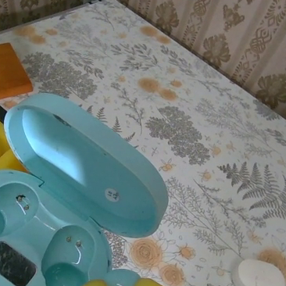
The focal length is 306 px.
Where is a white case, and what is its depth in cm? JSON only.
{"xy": [258, 276], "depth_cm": 36.5}
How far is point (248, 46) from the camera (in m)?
0.572
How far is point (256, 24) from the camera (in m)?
0.541
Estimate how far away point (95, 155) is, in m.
0.100
